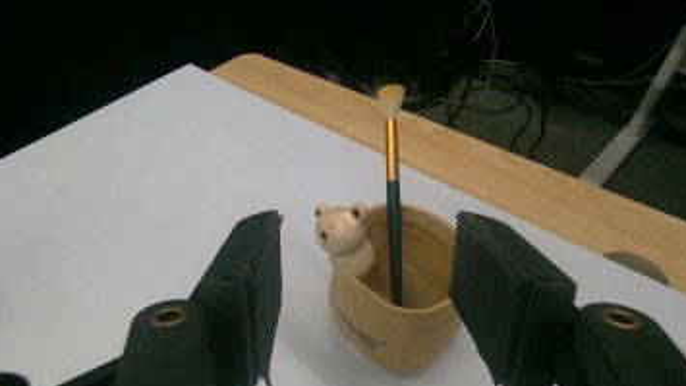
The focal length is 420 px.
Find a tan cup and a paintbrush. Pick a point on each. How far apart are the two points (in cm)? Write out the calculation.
Tan cup: at (402, 334), depth: about 21.6 cm
Paintbrush: at (391, 93), depth: about 23.5 cm
Gap across the image: about 13.1 cm
Depth gap = 23.5 - 21.6 = 1.9 cm
Straight-line distance = sqrt(gap across the image^2 + depth gap^2) = sqrt(13.1^2 + 1.9^2) = 13.2 cm
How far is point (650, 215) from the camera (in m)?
0.357
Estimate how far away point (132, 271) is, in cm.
33.4
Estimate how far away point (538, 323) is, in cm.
7.3
